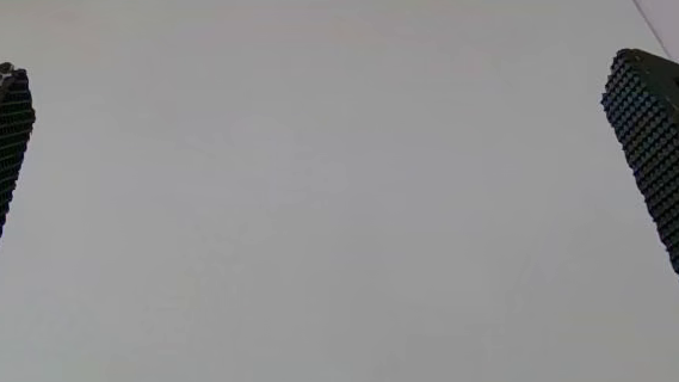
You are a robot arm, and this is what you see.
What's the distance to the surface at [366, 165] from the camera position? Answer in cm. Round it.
38 cm.
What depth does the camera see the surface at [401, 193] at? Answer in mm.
372 mm.
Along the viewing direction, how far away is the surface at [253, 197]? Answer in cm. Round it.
36 cm.
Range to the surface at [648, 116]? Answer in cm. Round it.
12 cm.
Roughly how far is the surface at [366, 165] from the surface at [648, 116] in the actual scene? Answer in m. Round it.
0.27 m.
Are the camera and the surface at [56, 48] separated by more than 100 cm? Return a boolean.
False
